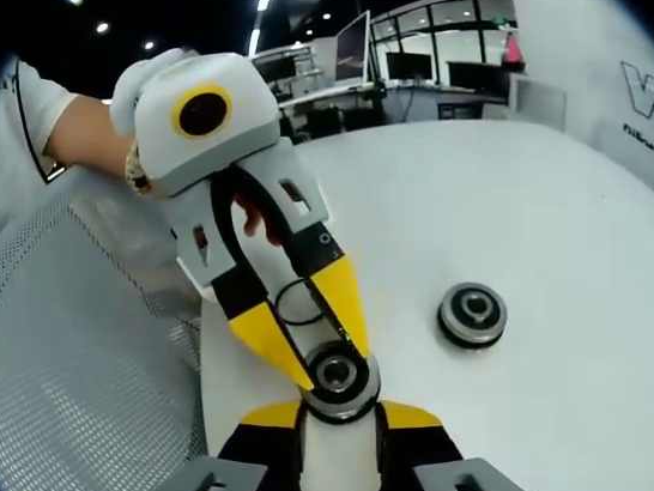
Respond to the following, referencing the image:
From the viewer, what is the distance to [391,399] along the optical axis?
11.0cm

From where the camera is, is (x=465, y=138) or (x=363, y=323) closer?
(x=363, y=323)

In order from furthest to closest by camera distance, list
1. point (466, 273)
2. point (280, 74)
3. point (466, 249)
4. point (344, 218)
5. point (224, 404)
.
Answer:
point (280, 74), point (344, 218), point (466, 249), point (466, 273), point (224, 404)

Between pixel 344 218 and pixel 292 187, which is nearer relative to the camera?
pixel 292 187

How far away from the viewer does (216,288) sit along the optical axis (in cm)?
10.9

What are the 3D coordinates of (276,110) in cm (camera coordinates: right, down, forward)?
(-2.7, -7.1, 11.8)

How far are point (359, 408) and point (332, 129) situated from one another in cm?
373.4

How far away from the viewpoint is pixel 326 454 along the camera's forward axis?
9.2 cm

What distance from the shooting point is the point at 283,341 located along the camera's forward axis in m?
0.10

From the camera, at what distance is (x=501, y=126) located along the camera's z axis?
566 millimetres

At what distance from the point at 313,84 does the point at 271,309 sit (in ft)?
16.35

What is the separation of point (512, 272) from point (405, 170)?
21.5 centimetres

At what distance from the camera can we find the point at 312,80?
13.082ft

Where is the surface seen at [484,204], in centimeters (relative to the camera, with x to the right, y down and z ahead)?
(17.1, -5.1, 23.8)

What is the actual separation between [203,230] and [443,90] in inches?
91.33

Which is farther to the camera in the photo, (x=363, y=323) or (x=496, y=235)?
(x=496, y=235)

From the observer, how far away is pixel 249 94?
10.2cm

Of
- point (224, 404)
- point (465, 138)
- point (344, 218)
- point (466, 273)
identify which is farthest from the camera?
point (465, 138)

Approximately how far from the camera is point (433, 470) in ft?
0.15

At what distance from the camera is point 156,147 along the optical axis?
3.65 inches

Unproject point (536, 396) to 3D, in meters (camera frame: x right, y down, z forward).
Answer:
(0.116, 0.079, 0.085)

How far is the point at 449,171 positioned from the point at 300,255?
28.8 centimetres

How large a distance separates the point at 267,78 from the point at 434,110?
243.5cm
